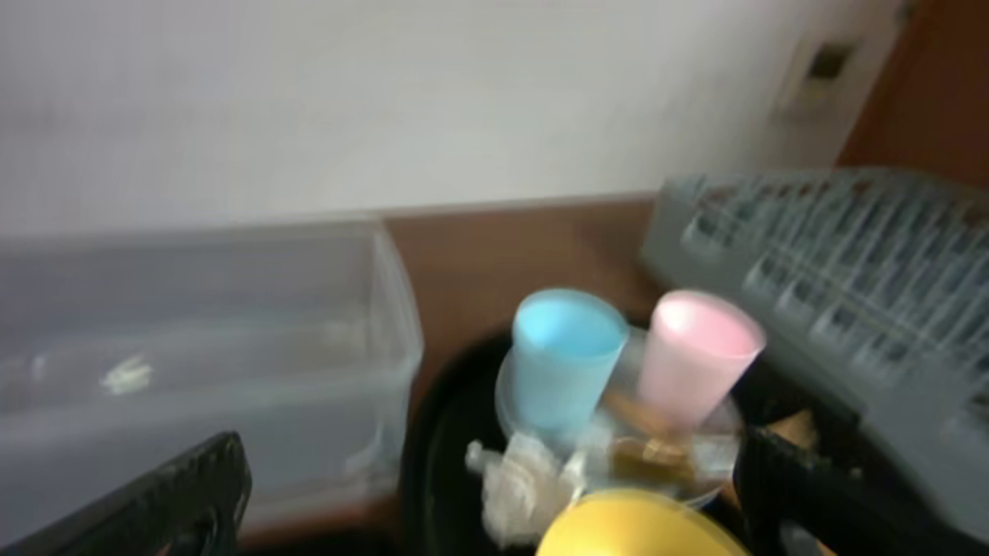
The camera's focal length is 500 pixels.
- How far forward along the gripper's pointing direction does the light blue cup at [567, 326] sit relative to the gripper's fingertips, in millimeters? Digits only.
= 256
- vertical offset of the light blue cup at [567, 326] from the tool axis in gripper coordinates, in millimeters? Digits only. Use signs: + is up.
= -128
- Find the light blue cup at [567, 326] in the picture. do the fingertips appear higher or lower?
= lower
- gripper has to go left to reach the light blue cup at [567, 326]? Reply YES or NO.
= NO
